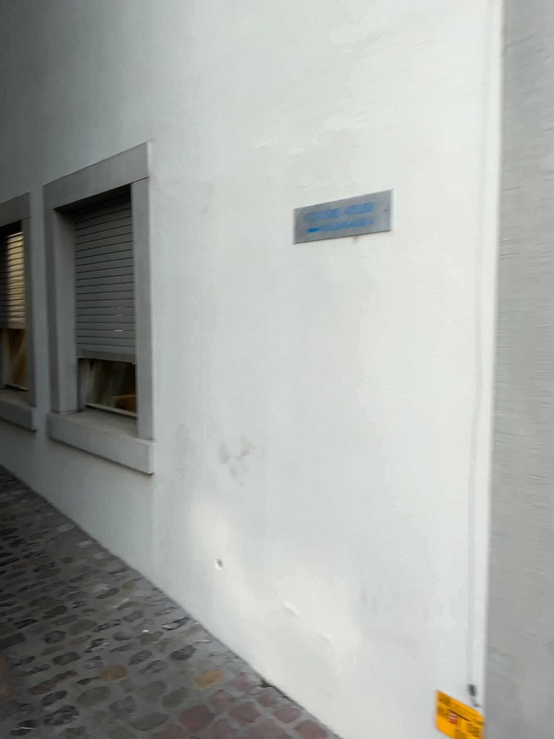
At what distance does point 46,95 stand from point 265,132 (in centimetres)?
204

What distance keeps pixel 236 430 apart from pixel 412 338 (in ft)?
2.85

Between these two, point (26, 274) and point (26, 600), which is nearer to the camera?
point (26, 600)

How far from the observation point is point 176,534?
2.63m

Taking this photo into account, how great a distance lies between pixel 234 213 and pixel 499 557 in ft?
4.69

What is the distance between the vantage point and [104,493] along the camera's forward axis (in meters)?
3.15

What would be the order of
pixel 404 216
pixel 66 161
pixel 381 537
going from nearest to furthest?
pixel 404 216 < pixel 381 537 < pixel 66 161

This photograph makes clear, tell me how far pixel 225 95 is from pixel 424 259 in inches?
43.1

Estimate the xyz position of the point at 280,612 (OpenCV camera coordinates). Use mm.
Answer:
(6, 849, 2131)

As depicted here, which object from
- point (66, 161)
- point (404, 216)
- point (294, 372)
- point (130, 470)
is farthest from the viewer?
point (66, 161)

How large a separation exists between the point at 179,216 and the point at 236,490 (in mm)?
1116

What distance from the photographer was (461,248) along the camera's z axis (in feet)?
4.92

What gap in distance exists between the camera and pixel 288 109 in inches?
77.0

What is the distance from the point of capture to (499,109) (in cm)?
141

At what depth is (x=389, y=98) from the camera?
1646 mm

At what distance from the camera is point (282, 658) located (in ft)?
6.99

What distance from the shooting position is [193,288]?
2.43 meters

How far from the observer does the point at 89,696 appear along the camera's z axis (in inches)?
82.0

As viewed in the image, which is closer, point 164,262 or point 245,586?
point 245,586

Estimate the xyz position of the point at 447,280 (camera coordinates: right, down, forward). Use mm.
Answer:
(425, -219, 1542)

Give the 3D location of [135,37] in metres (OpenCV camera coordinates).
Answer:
(-0.62, -1.44, 2.68)

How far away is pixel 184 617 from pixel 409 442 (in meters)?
1.42

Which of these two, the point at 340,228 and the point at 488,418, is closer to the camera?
the point at 488,418
